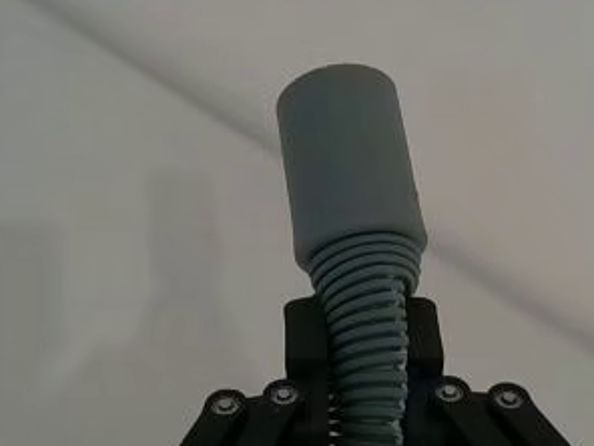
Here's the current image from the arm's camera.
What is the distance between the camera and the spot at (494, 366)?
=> 30.6 cm
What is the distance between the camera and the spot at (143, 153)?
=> 31.9 cm
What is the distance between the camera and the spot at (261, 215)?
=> 31.7 cm
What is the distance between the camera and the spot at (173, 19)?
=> 36.8 cm
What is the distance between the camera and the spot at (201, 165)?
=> 32.2 cm
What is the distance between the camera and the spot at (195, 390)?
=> 26.8 cm
